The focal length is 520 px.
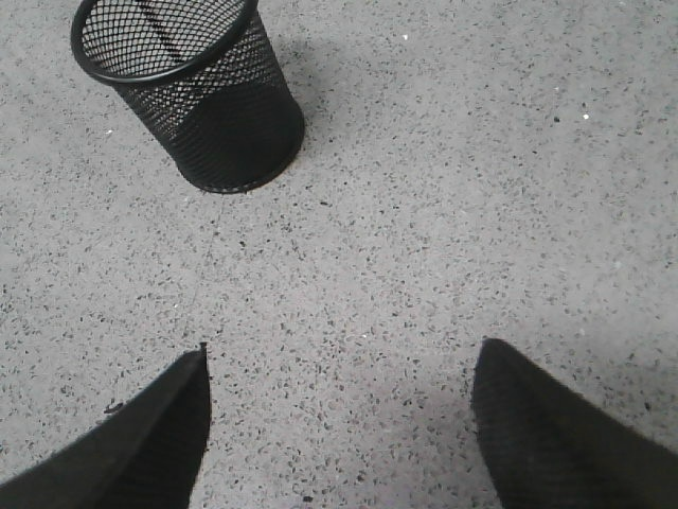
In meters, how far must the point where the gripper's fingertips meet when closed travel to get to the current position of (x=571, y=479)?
0.055

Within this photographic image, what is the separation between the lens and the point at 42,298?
0.949 feet

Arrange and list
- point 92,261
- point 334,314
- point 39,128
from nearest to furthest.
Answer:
point 334,314, point 92,261, point 39,128

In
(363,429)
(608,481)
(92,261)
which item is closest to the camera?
(608,481)

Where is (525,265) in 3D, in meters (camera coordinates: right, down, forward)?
(0.087, 0.010, 0.246)

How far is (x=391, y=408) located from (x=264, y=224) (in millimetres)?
119

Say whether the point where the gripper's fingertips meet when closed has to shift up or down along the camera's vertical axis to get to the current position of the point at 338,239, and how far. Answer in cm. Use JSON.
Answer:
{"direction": "up", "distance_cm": 3.4}

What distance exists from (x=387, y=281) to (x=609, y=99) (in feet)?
0.510

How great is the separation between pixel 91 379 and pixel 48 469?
212 mm

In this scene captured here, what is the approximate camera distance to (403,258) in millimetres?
260

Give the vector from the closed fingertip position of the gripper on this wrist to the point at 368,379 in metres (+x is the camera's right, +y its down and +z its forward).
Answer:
(0.011, 0.030, 0.119)

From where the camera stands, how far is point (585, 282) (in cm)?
23.8

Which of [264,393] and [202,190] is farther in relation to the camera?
[202,190]

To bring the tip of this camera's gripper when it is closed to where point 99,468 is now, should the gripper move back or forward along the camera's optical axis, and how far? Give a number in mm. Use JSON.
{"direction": "back", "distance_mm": 46}

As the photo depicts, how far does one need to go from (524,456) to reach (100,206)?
28.9 cm

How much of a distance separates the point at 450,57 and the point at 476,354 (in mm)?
180

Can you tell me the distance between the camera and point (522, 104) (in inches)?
11.33

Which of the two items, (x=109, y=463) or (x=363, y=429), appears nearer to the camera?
(x=109, y=463)

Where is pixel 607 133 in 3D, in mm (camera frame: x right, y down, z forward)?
(136, -57, 270)

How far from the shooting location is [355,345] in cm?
24.5

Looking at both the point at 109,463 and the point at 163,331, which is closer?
the point at 109,463

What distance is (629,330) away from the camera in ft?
0.739

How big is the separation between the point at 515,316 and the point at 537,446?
160 mm

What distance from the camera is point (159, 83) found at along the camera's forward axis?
21.4 cm

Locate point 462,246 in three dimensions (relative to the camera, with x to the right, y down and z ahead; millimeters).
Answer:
(59, 1, 257)

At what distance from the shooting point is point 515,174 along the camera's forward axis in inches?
10.60

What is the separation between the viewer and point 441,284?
250mm
